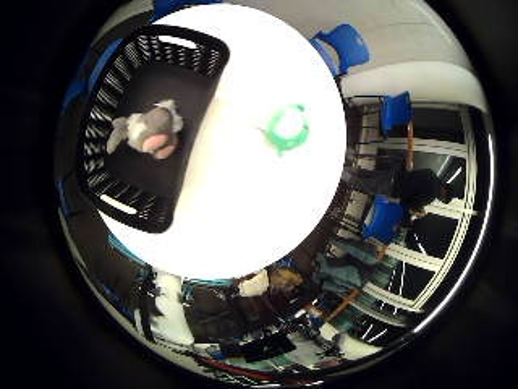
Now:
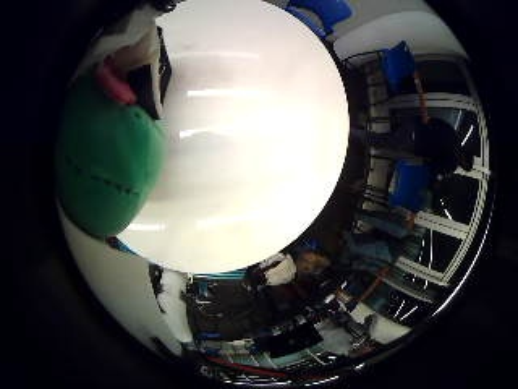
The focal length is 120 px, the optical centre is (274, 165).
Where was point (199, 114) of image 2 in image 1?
[236, 143]
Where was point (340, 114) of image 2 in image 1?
[338, 159]
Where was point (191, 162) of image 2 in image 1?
[220, 184]
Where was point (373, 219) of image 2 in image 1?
[347, 246]
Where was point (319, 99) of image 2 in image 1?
[326, 146]
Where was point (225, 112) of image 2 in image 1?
[257, 147]
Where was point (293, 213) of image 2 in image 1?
[288, 234]
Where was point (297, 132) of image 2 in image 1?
[304, 171]
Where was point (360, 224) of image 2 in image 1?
[333, 249]
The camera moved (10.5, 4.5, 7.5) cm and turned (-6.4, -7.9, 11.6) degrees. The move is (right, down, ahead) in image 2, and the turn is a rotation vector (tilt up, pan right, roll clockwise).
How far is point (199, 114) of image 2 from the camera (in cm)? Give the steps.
Same point in image 1: (236, 143)
Lens distortion: too large to triangulate
Estimated depth ≈ 24.6 cm
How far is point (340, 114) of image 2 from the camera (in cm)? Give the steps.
Same point in image 1: (338, 159)
Lens distortion: too large to triangulate
Estimated depth ≈ 41.8 cm
